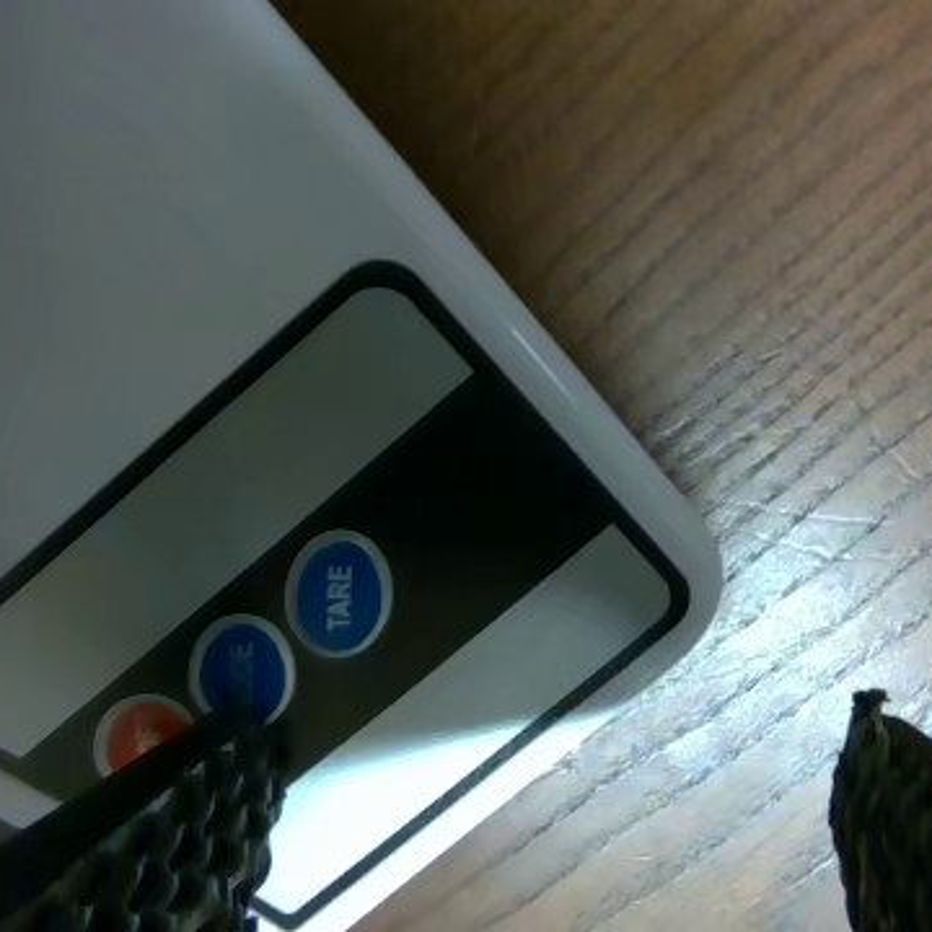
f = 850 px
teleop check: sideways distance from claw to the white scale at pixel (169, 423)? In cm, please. Left 3.5 cm
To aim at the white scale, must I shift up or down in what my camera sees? Up
